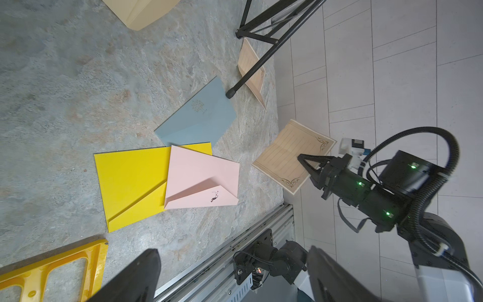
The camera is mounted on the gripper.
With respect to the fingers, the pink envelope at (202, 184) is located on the left.
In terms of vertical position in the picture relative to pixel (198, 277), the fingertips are further up.
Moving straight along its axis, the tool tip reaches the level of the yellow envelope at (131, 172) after 171 mm.
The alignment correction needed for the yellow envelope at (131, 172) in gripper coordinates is 165 mm left and 53 mm down.
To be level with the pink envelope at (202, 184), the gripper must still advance 245 mm.
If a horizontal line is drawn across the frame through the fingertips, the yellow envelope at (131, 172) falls above it.
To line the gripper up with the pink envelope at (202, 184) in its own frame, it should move 71 mm left and 126 mm down.
